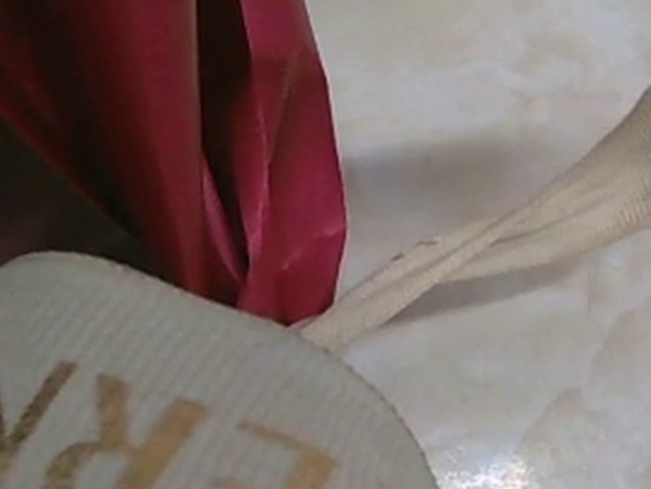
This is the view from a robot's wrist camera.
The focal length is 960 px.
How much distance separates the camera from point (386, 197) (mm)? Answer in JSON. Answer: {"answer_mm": 199}
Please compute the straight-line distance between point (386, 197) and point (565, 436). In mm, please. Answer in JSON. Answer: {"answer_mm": 62}
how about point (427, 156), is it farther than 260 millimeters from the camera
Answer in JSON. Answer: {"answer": false}
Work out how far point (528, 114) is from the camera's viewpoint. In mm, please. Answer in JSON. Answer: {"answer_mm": 216}
